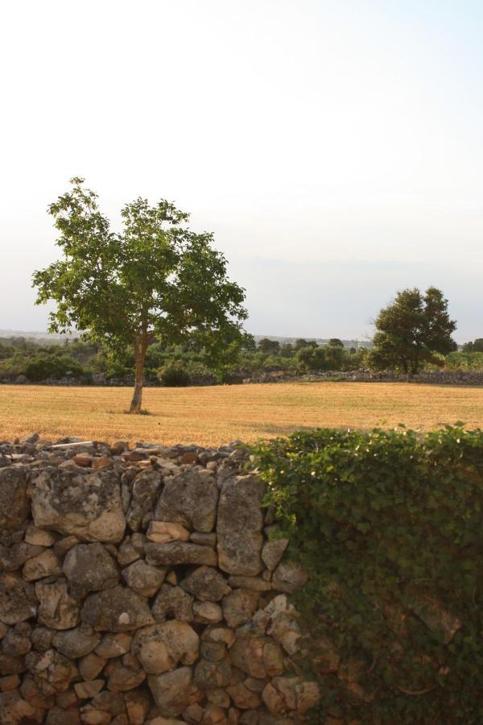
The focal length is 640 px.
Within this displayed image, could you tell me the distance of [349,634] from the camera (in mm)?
6105

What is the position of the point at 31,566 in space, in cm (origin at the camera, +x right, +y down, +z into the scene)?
(-215, 209, 654)

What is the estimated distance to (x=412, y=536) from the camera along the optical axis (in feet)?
20.3

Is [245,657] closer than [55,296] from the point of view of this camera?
Yes

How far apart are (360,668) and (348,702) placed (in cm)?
37

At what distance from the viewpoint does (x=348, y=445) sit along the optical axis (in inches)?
259

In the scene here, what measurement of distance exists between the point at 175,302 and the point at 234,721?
61.5 feet

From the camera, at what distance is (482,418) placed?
78.2ft

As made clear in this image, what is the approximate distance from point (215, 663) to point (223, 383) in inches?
1824

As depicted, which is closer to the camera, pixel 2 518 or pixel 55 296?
pixel 2 518

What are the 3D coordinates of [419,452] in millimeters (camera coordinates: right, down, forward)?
(1751, 885, 6293)

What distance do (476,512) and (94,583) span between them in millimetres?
3836

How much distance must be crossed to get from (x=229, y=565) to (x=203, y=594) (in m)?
0.41

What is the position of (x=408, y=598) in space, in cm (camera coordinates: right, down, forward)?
(161, 227, 614)

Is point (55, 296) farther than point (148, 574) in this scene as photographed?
Yes

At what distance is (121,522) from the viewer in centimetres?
650

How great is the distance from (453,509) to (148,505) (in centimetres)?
301

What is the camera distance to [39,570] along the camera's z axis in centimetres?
652

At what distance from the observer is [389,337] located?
173 feet

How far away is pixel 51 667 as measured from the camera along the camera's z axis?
21.1ft

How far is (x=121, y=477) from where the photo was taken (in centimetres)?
666
